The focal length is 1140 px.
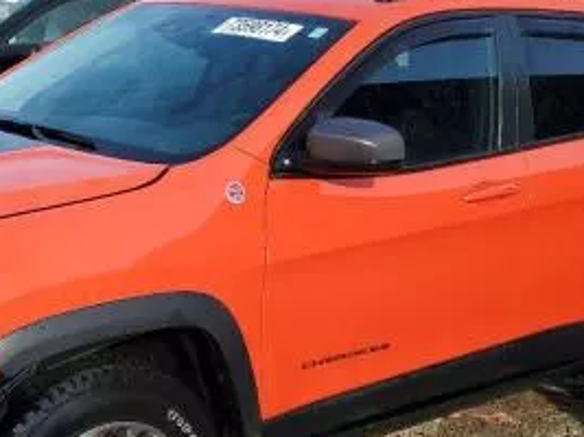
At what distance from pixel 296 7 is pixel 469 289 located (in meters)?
1.11

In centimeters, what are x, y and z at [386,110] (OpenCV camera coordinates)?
(29, -34, 367)

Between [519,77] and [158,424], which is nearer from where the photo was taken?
[158,424]

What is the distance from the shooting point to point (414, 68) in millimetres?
3767

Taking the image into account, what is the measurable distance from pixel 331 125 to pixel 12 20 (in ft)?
13.9

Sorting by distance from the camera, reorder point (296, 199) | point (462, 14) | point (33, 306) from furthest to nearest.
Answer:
1. point (462, 14)
2. point (296, 199)
3. point (33, 306)

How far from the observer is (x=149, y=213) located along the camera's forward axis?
3053mm

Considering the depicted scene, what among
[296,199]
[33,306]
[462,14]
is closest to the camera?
[33,306]

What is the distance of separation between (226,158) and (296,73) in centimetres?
43

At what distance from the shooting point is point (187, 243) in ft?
10.1

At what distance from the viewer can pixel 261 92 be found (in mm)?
3487

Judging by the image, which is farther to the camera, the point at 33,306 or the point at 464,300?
the point at 464,300

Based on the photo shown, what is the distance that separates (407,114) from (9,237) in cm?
145

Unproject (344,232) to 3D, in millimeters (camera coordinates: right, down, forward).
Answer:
(154, 43, 3438)

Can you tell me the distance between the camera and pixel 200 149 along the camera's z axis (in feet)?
10.8

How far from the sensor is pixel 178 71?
3.80m

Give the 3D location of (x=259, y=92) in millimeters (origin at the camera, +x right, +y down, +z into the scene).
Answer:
(-102, -381, 3490)

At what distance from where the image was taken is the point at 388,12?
12.2 feet

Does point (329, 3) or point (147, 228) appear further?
point (329, 3)

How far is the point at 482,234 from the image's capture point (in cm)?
385

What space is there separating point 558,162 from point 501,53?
432 millimetres

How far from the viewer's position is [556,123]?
4158mm

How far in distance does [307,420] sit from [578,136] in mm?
1513
